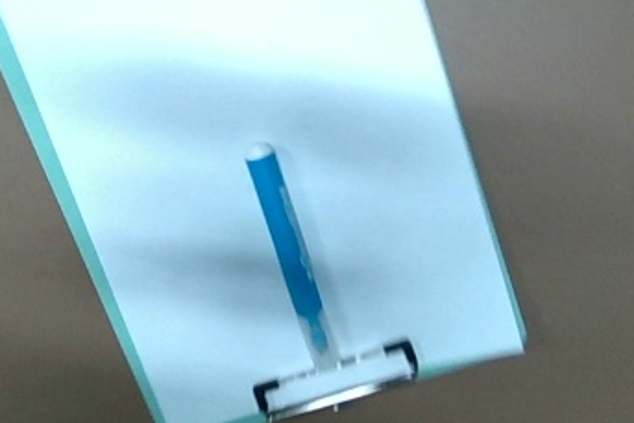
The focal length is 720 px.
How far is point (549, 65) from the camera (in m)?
0.366
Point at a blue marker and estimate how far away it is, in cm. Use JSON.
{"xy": [261, 159], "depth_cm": 38.0}
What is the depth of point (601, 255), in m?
0.387
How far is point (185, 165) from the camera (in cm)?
39.1
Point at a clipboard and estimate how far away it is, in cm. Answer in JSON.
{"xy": [224, 2], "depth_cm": 37.0}
